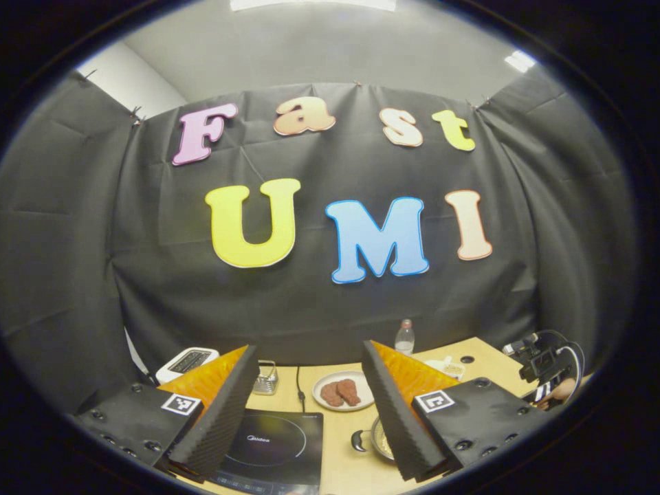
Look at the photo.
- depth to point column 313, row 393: 20.8 inches
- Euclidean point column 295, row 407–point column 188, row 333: 21.3 inches
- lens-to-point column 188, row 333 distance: 27.2 inches
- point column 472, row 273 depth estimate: 31.3 inches
